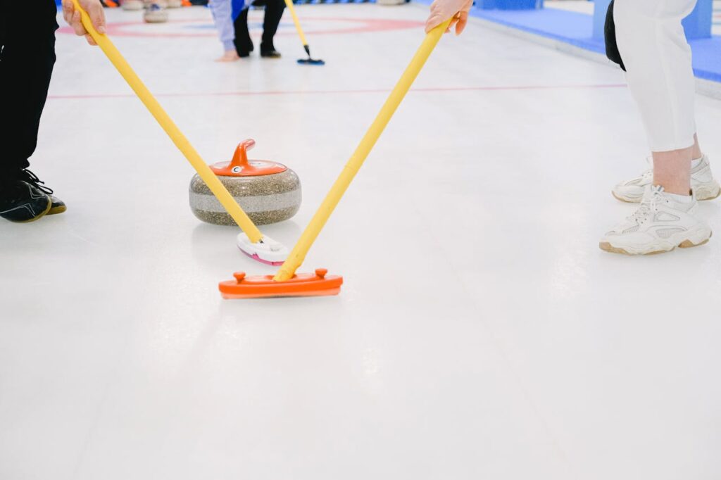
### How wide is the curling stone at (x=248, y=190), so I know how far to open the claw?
I'd estimate 0.28 metres.

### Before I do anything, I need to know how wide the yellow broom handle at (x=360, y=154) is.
About 0.03 metres, judging by the image.

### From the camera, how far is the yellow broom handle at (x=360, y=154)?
Looks like 2.98 metres.

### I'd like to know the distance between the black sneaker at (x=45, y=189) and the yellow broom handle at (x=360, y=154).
The distance is about 1.07 metres.

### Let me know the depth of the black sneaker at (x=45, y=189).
It's about 3.61 metres away.

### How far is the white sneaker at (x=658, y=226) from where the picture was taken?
That's 3.21 metres.

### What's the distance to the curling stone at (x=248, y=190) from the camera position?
The curling stone at (x=248, y=190) sits about 3.35 metres away.

